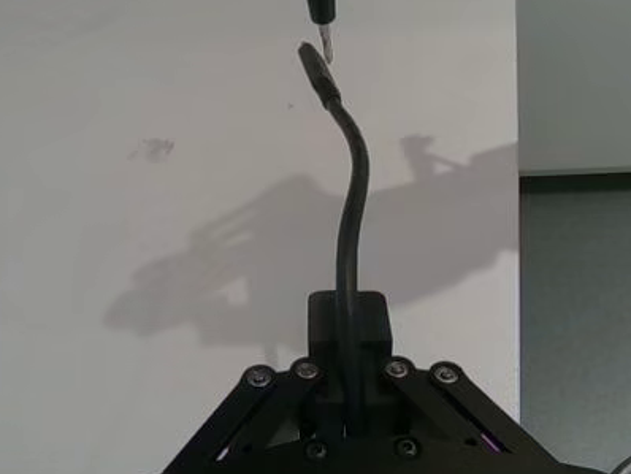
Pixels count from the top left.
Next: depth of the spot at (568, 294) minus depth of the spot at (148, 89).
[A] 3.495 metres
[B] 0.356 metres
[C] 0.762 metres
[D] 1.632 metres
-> C
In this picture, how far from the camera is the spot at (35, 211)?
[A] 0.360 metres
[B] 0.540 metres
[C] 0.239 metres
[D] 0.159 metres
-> A
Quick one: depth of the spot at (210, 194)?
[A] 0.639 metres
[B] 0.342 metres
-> B
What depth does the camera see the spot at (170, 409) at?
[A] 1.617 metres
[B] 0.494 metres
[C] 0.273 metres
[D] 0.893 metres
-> C
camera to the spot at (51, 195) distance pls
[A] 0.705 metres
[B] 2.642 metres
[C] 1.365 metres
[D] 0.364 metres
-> D
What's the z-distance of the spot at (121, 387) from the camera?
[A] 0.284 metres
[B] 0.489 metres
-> A
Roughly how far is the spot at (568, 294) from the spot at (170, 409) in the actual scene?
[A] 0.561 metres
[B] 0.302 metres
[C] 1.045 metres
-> C
